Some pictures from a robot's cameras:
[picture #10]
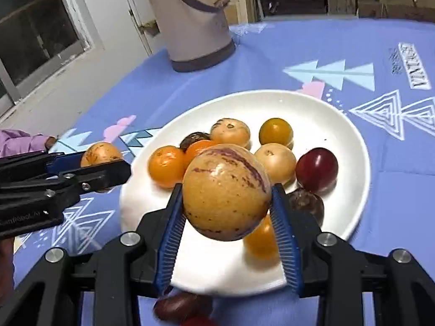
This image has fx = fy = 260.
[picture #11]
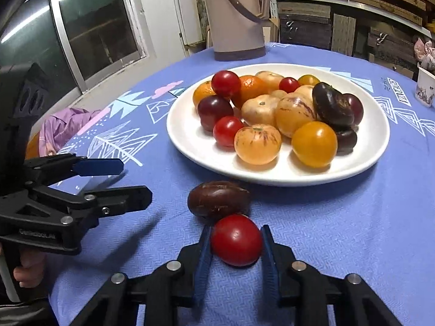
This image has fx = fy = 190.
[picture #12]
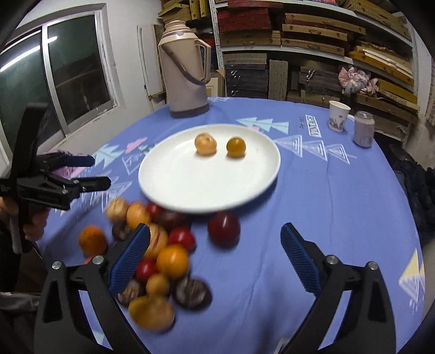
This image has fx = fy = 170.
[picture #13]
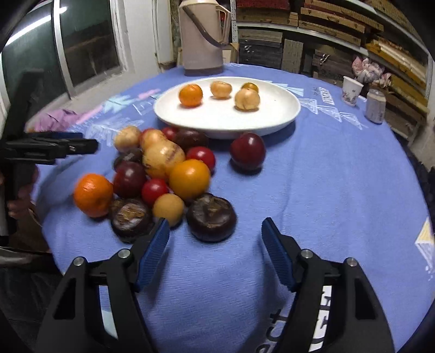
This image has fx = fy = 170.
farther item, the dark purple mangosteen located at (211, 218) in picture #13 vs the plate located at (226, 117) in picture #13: The plate.
